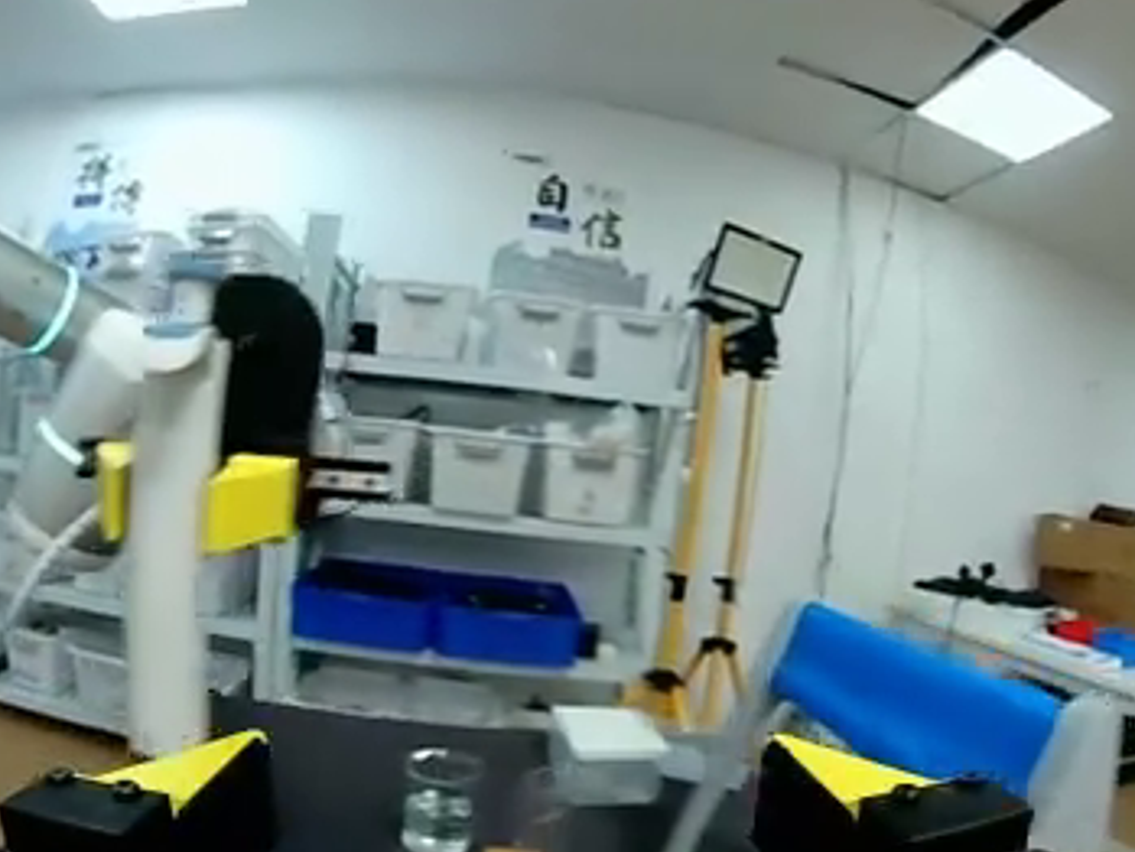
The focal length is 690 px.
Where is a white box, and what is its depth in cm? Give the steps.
Position in the image: (424, 313)
Edge pixels: (379, 316), (467, 324)
Apparent size = √((467 − 379)² + (324 − 316)²) = 88 px
Physical size ≈ 25.8 cm
Distance from the camera = focal length × physical size / apparent size = 690 × 25.8 / 88 = 202.3 cm
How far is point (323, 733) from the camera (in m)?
0.770
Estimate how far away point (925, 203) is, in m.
2.630
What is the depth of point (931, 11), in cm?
140.3
